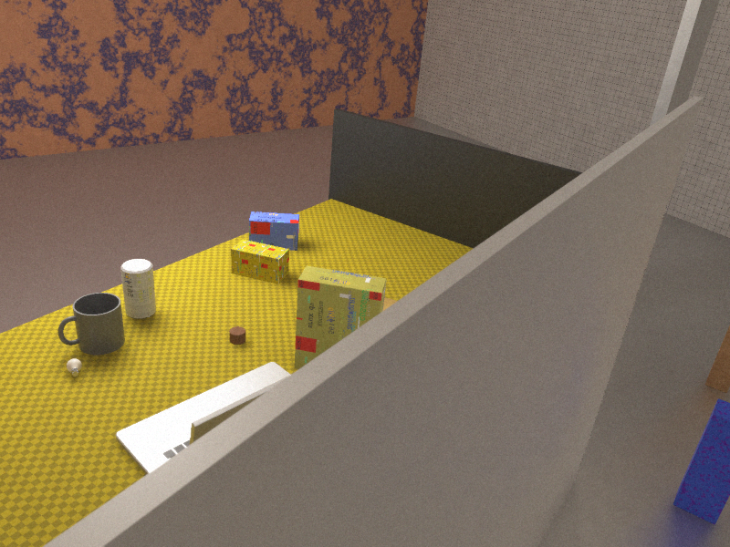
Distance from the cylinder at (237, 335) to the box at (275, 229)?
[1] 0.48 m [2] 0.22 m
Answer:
1
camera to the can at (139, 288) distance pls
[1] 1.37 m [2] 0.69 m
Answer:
1
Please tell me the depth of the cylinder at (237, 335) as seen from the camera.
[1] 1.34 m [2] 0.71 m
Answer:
1
